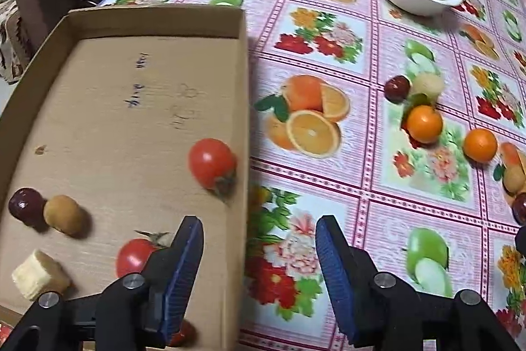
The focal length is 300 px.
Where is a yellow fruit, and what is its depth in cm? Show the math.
Pixel: (315, 137)
Edge pixels: (287, 121), (339, 145)
Apparent size = sqrt((339 - 287)**2 + (145 - 121)**2) = 57 px
Physical size ~ 4.8 cm
Depth = focal length * physical size / apparent size = 300 * 4.8 / 57 = 25.3 cm
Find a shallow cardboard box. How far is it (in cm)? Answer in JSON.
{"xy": [121, 89], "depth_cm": 25.3}
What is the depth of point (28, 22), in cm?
100.5
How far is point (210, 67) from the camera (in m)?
0.28
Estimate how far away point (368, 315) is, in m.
0.07
